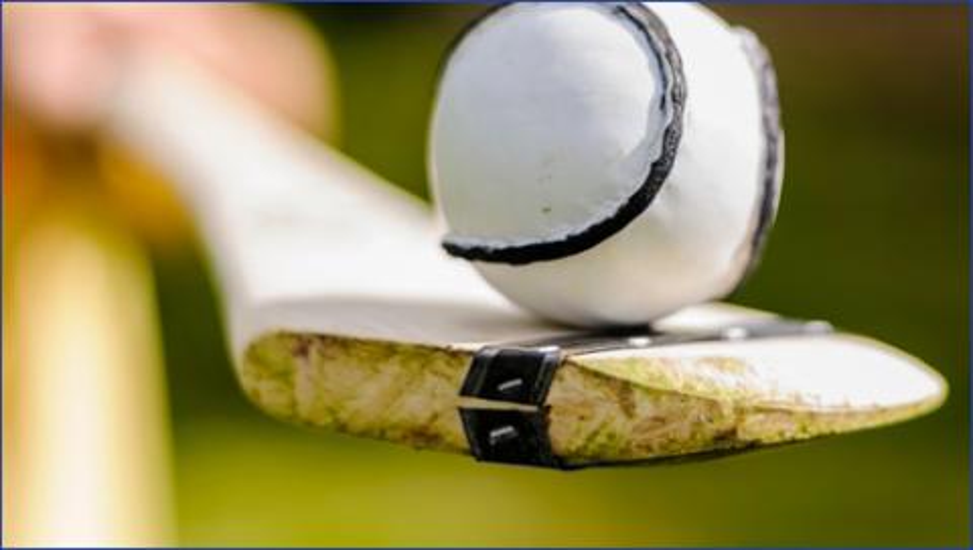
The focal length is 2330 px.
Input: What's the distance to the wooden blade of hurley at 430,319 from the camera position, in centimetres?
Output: Approximately 47.6 cm.
